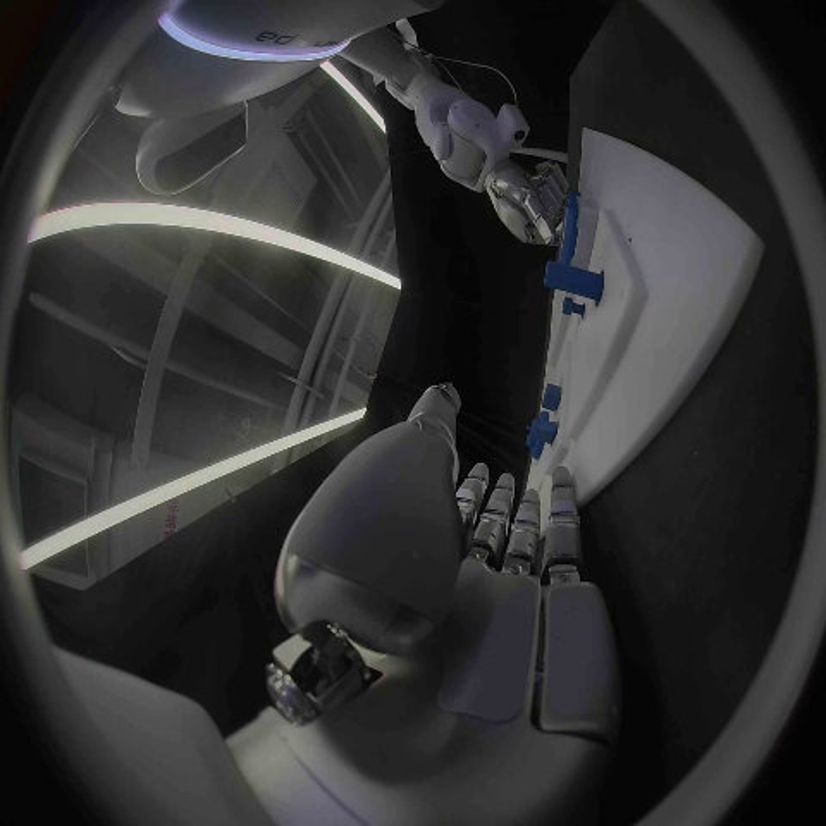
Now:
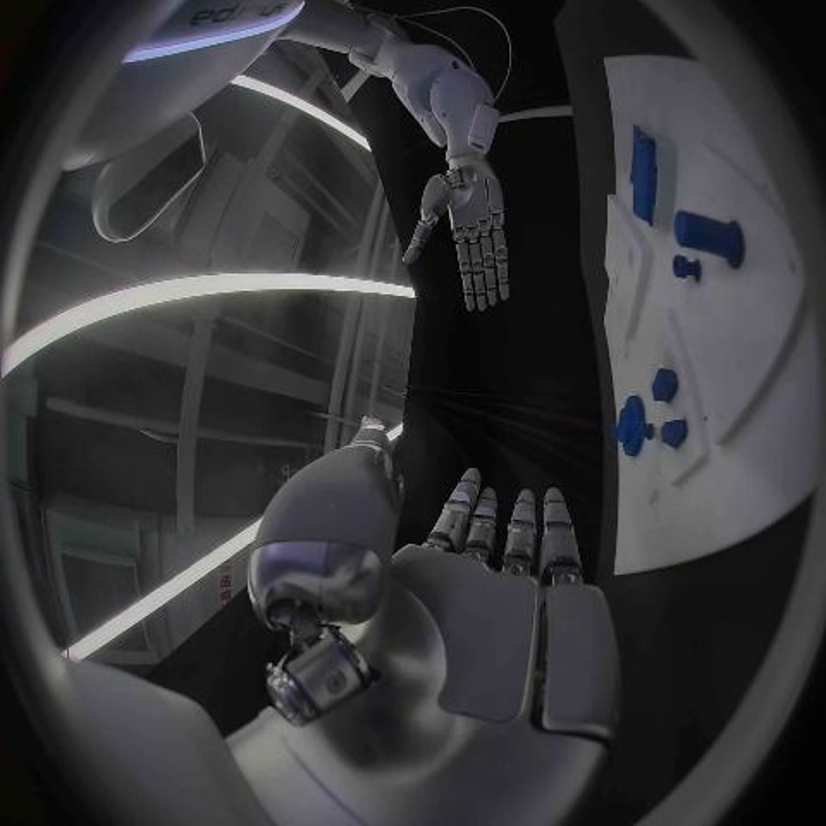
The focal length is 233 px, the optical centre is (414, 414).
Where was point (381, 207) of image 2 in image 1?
[386, 193]
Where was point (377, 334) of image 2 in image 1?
[358, 315]
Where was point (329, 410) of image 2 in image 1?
[299, 376]
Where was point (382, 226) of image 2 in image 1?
[384, 212]
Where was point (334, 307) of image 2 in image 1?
[322, 276]
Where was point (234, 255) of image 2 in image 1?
[235, 197]
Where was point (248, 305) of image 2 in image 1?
[239, 250]
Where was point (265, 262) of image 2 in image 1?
[264, 213]
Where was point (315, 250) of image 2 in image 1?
[314, 214]
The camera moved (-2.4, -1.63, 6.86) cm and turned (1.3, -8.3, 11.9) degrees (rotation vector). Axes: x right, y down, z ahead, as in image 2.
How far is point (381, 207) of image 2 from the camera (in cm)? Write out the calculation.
Match in image 1: (386, 193)
Lens distortion: too large to triangulate
Depth by eye ≈ 262.3 cm
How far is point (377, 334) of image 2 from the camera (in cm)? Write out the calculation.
Match in image 1: (358, 315)
Lens distortion: too large to triangulate
Depth by eye ≈ 264.5 cm
